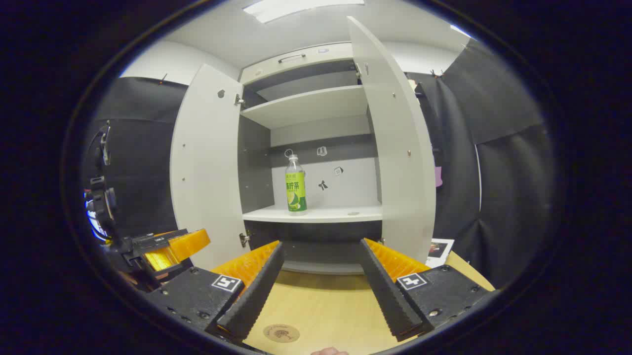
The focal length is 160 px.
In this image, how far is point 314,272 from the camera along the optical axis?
46.7 centimetres

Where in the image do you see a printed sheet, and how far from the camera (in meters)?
[439,248], 0.437 meters

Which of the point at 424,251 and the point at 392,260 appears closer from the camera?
the point at 392,260

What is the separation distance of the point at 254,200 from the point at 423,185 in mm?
623

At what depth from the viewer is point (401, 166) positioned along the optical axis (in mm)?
210

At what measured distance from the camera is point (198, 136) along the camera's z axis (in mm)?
338

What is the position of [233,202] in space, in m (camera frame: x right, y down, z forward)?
(-0.293, 0.086, 0.497)

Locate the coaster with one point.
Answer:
[281,333]

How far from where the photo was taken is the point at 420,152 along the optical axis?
0.14 metres

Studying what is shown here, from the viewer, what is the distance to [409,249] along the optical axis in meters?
0.17

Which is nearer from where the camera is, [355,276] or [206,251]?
[206,251]

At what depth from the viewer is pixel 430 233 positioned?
0.436 feet

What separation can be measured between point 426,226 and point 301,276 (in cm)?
64.0

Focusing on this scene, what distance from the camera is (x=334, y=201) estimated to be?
723mm

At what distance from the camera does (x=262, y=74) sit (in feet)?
1.50

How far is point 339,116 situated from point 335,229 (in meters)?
0.61

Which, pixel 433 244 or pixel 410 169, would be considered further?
pixel 433 244

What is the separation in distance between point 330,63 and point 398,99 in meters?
0.44

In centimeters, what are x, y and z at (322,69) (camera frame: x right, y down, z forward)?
(1.8, -47.9, 45.7)
